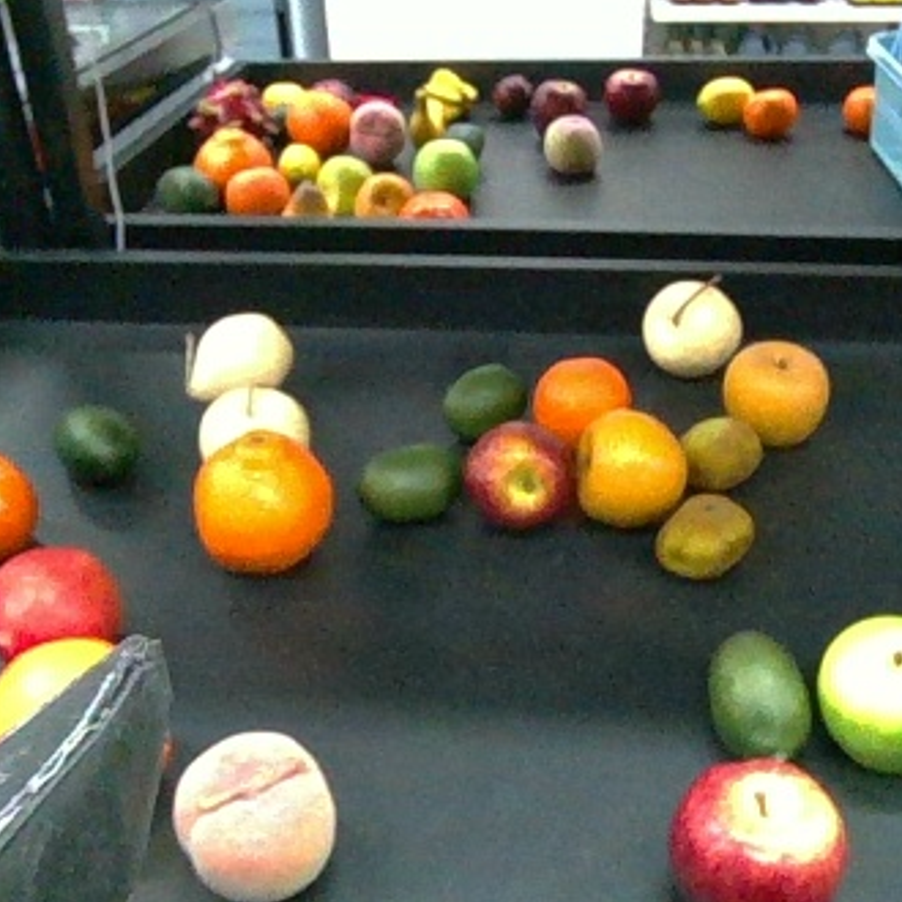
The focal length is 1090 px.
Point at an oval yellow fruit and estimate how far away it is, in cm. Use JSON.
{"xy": [630, 466], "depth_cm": 78.9}
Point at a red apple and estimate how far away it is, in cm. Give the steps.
Position in the image: (758, 848)
Edges: (671, 851), (848, 851)
Apparent size = 848 - 671 = 177 px
Actual size ≈ 8.1 cm
Depth = focal length * actual size / apparent size = 1090 * 8.1 / 177 = 49.9 cm
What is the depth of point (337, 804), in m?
0.592
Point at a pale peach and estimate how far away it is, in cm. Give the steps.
Position in the image: (252, 815)
Edges: (219, 745), (293, 894)
Apparent size = sqrt((293 - 219)^2 + (894 - 745)^2) = 166 px
Actual size ≈ 7.9 cm
Depth = focal length * actual size / apparent size = 1090 * 7.9 / 166 = 51.9 cm
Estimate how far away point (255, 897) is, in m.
0.512
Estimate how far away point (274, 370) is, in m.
0.970
